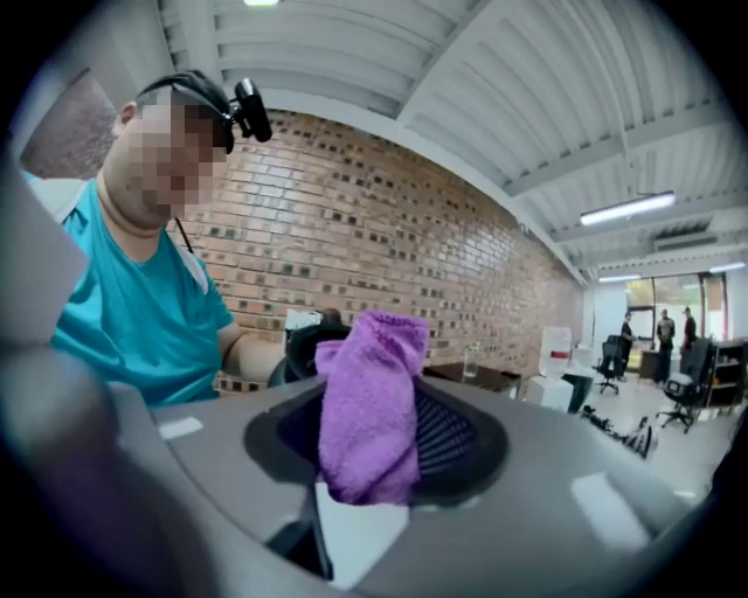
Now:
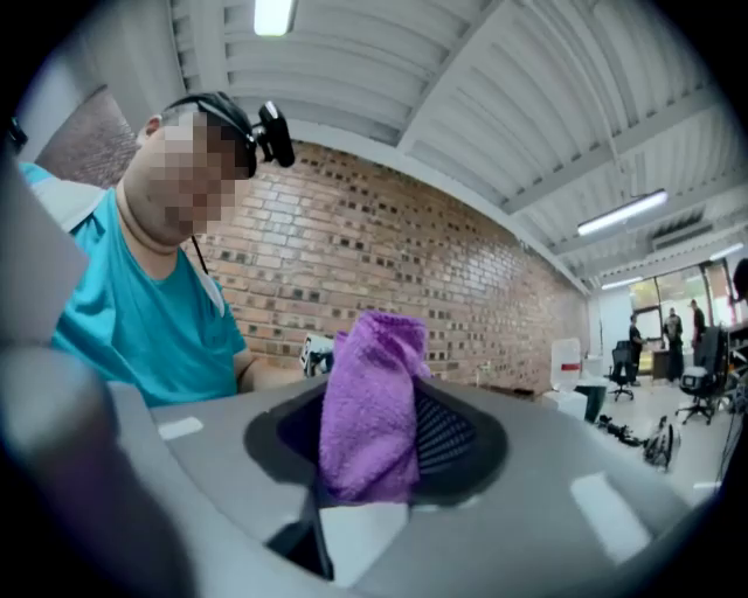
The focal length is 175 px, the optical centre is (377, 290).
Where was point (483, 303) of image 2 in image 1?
[477, 284]
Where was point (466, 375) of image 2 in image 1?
[456, 354]
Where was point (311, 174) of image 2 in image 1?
[303, 146]
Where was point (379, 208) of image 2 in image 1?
[374, 182]
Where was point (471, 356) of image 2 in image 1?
[462, 336]
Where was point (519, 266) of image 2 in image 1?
[517, 250]
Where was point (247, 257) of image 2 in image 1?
[236, 233]
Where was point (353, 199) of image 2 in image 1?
[347, 171]
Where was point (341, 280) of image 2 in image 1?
[333, 256]
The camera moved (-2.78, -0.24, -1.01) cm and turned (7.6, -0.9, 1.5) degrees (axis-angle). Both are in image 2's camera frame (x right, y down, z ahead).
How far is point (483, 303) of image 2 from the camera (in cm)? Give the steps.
Match in image 1: (477, 284)
Lens distortion: too large to triangulate
Depth ≈ 117.8 cm
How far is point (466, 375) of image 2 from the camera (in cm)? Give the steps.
Match in image 1: (456, 354)
Lens distortion: too large to triangulate
Depth ≈ 100.1 cm
